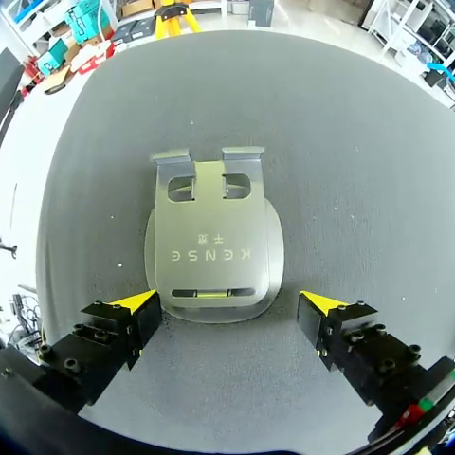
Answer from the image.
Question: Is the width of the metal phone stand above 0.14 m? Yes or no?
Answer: No

